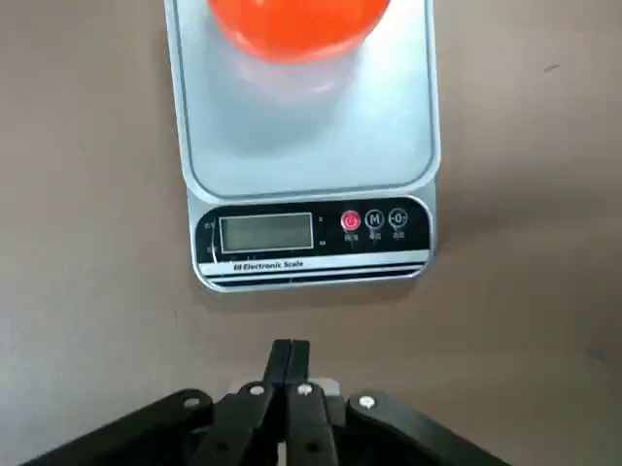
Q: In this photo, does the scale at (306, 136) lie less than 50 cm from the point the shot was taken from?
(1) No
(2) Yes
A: (2) Yes
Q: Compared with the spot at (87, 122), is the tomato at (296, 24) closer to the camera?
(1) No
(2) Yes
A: (2) Yes
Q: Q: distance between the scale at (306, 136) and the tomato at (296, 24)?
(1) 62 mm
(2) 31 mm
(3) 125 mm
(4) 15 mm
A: (1) 62 mm
